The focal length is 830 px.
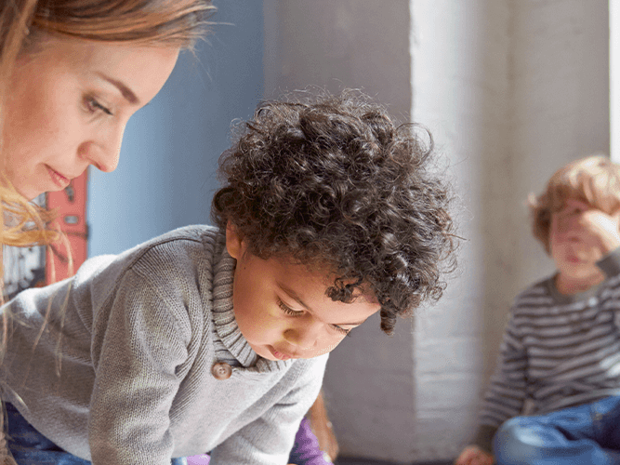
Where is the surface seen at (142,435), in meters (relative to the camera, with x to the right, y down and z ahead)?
(-0.17, 0.21, 0.84)

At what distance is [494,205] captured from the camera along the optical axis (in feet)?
6.87

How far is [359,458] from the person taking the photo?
1986 millimetres

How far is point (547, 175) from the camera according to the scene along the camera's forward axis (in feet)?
6.75

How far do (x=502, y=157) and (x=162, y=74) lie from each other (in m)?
1.58

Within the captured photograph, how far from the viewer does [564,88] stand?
6.63 ft

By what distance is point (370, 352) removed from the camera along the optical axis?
1956 mm

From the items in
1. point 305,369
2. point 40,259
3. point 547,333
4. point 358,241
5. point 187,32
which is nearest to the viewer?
point 187,32

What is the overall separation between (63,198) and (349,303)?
0.72 meters

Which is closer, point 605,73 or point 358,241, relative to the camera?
point 358,241

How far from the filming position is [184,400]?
93 centimetres

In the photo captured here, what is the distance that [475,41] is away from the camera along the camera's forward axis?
202cm

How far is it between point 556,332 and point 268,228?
122 cm

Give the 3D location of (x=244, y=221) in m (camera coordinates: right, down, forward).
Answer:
(-0.07, -0.01, 0.84)

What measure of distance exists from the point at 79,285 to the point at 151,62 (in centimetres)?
46

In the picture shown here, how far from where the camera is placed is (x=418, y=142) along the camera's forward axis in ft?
2.93

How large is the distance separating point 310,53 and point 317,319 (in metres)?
1.24

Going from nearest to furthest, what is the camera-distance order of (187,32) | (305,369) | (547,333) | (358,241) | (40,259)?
(187,32) → (358,241) → (305,369) → (40,259) → (547,333)

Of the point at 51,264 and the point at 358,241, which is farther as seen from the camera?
the point at 51,264

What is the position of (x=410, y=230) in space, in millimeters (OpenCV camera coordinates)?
(95, -2, 801)

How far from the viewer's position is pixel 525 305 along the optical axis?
1.92 m

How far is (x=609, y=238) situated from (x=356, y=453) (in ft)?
2.49

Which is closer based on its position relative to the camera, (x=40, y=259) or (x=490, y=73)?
(x=40, y=259)
